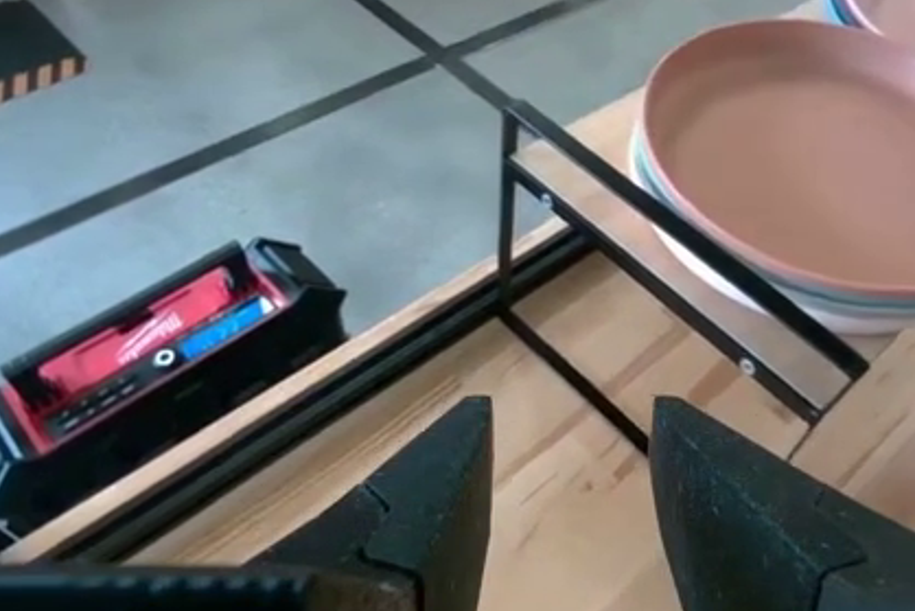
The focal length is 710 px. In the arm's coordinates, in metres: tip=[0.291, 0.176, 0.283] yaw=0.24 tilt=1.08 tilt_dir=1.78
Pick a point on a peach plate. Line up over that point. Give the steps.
Peach plate: pixel (841, 158)
Where the gripper would land: below the image
Offset right in the image: about 0.161 m
Offset up in the image: about 0.236 m
Image right, in the arm's axes = (cos(yaw), sin(yaw)) = (cos(0.24), sin(0.24)) = (0.971, 0.238)
Image up, in the arm's axes = (-sin(yaw), cos(yaw)) = (-0.238, 0.971)
Move = offset right * image right + offset up * image up = 0.161 * (0.971, 0.238) + 0.236 * (-0.238, 0.971) = (0.100, 0.267) m
Goal = tip + move = (0.291, 0.176) + (0.100, 0.267) = (0.391, 0.443) m
Length of the move = sqrt(0.100^2 + 0.267^2) = 0.285 m
Lined up before the move (within 0.02 m)? 0.285 >= 0.02, so no
